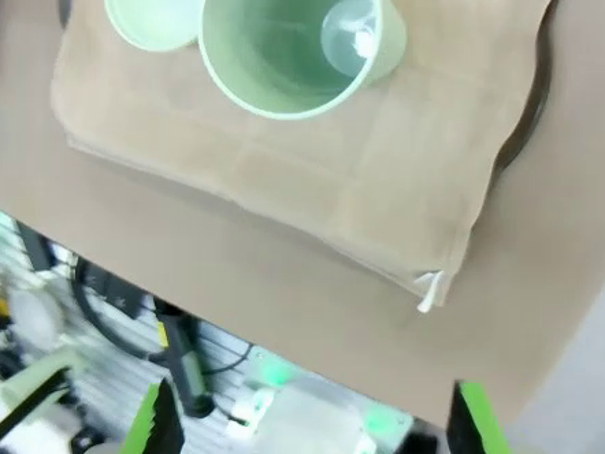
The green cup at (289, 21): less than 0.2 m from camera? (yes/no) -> no
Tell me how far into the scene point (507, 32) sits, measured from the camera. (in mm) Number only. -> 304
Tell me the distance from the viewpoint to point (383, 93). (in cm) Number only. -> 35.3
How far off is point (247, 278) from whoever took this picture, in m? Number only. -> 0.462
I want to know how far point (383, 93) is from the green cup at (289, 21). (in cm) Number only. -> 9.3
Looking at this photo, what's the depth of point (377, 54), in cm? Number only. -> 20.4
